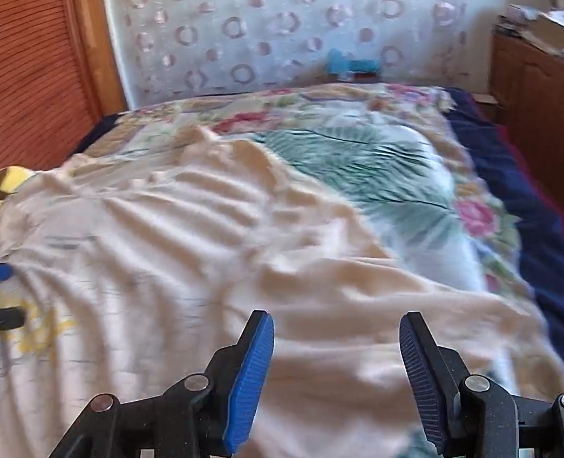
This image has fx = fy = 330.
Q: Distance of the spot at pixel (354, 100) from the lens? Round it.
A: 45 inches
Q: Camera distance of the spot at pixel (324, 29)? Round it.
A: 67 inches
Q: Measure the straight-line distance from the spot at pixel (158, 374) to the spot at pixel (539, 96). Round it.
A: 68 inches
